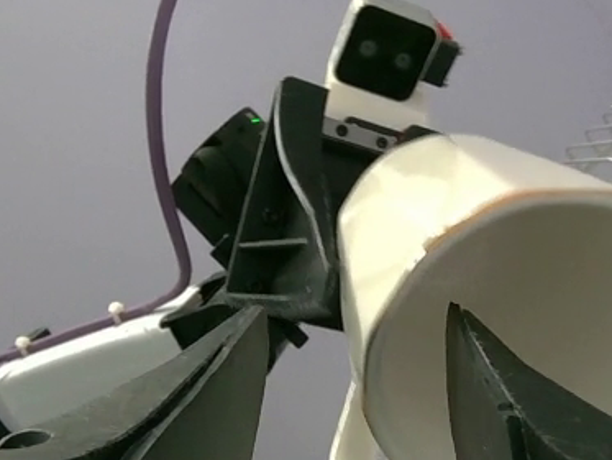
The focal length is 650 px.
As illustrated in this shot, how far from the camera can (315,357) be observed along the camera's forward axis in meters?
0.837

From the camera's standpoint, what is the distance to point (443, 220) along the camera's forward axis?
0.490 feet

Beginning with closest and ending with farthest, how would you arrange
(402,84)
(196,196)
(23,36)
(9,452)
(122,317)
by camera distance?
(9,452) < (402,84) < (196,196) < (122,317) < (23,36)

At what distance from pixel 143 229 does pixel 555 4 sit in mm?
623

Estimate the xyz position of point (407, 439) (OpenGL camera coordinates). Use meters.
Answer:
(0.025, -0.052, -0.157)

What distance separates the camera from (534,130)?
2.828 feet

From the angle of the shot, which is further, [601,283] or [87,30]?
[87,30]

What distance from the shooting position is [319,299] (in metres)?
0.198

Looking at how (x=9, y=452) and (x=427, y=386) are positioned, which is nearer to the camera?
(x=9, y=452)

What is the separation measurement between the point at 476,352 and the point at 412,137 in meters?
0.208

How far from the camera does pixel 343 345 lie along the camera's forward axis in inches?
33.05

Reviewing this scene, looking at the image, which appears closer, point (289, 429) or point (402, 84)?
point (402, 84)

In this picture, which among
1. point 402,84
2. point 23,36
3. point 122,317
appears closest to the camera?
point 402,84

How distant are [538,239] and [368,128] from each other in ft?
0.528

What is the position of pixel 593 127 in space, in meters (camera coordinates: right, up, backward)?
(0.402, 0.144, -0.868)

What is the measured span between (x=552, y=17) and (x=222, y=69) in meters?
0.452

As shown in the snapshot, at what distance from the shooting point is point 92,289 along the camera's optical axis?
80.3cm

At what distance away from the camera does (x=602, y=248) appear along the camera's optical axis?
0.159 meters

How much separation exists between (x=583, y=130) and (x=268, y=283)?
2.444 feet

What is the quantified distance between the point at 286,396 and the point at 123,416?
0.773 meters

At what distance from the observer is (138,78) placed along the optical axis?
0.802 m

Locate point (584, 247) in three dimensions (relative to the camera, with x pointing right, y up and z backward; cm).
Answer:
(7.3, -0.5, -16.2)

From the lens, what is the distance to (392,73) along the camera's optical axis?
314 millimetres
